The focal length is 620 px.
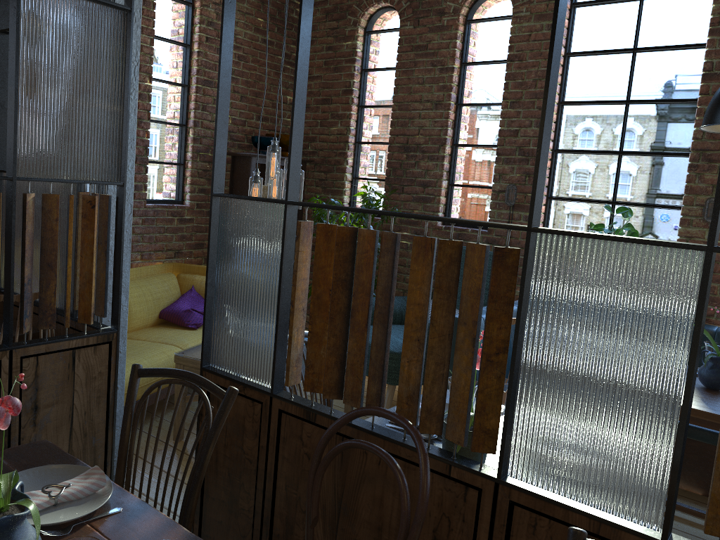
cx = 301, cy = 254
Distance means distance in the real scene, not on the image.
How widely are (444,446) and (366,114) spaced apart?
4.11 meters

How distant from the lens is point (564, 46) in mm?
4404

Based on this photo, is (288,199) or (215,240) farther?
(215,240)

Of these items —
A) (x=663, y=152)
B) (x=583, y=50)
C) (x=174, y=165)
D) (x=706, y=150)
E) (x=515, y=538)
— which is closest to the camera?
(x=515, y=538)

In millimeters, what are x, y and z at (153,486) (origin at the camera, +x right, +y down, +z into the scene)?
(-697, 1101, 2937)

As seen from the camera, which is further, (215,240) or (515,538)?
(215,240)

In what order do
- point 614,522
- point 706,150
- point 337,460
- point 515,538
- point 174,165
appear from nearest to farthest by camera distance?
point 614,522, point 515,538, point 337,460, point 706,150, point 174,165

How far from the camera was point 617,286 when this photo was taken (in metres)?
1.30

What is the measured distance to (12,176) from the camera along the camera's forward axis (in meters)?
2.11

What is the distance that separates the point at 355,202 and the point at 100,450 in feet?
11.4

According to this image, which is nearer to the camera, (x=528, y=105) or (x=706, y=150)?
(x=706, y=150)

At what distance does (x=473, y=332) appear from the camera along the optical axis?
4.89ft

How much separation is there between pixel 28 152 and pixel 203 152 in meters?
2.91

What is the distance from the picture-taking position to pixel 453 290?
1.54 metres

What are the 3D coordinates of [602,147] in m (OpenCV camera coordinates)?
(2.10, -0.74, 4.32)

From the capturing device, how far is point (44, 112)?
2174 millimetres

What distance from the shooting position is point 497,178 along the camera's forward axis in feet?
14.8

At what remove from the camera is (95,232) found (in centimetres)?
237

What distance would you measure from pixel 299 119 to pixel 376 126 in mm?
3622

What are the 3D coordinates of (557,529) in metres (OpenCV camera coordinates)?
(0.57, 0.61, 1.38)

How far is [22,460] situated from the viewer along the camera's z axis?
1.59 m

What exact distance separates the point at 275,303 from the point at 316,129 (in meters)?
3.86

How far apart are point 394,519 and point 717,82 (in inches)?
135
